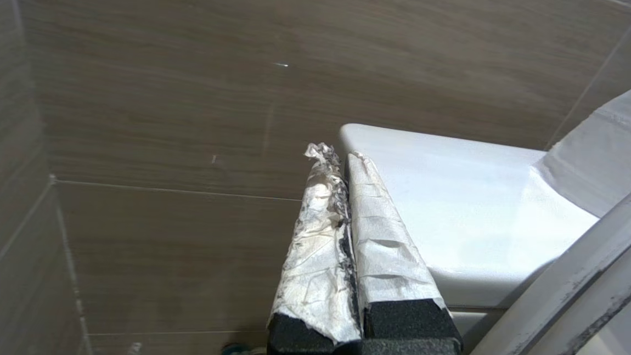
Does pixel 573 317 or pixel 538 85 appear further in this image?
pixel 538 85

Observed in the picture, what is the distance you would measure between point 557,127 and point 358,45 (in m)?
0.320

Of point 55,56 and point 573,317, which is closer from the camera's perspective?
point 573,317

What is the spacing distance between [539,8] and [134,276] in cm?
61.0

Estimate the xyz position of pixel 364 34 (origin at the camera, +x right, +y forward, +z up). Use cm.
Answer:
(5.0, 36.9, 14.6)

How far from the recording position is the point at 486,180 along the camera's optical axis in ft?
0.953

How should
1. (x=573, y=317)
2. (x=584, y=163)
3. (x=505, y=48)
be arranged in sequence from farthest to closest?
(x=505, y=48)
(x=584, y=163)
(x=573, y=317)

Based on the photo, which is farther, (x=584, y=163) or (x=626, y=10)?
(x=626, y=10)

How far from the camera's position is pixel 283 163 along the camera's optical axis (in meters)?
0.441

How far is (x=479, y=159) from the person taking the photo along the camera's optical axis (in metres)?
0.323

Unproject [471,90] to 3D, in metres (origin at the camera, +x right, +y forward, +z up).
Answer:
(0.188, 0.432, 0.105)

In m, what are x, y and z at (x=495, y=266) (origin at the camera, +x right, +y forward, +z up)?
(0.102, 0.202, -0.051)

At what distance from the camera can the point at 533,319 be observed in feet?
0.556

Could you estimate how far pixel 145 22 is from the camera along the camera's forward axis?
0.323 metres

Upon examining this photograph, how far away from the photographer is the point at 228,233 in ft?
1.614

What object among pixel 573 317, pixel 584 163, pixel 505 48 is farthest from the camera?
pixel 505 48

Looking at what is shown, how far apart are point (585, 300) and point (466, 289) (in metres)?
0.054

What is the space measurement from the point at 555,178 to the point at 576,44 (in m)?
0.213

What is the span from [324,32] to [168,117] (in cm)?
18.5

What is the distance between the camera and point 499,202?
0.875 ft

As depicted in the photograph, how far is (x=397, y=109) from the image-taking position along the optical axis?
16.89 inches

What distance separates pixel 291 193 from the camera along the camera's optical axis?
472mm

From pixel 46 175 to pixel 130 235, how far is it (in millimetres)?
124
